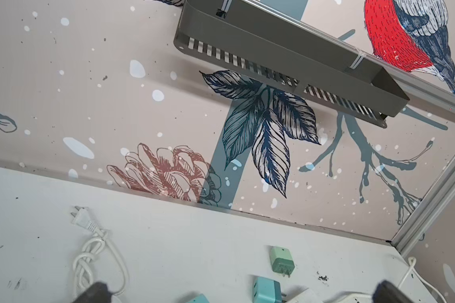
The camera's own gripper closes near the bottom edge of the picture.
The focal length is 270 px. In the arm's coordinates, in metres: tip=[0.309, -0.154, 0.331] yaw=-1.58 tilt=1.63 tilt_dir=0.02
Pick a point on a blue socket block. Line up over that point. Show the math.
Blue socket block: pixel (266, 291)
Going straight down, the gripper lands: below the picture
Error right in the picture: about 0.170 m
Error up in the picture: about 0.270 m
Picture right, in the arm's axes = (cos(yaw), sin(yaw)) = (cos(-1.58), sin(-1.58)) = (-0.009, -1.000)
Picture up, in the arm's axes = (-sin(yaw), cos(yaw)) = (1.000, -0.009)
Move = error right * picture right + error up * picture up = 0.170 * (-0.009, -1.000) + 0.270 * (1.000, -0.009) = (0.268, -0.172) m
Target = tip + move = (0.309, -0.154) + (0.268, -0.172) = (0.577, -0.326) m
Length of the move = sqrt(0.268^2 + (-0.172)^2) = 0.318 m
Lined up before moving (within 0.02 m)? 0.318 >= 0.02, so no
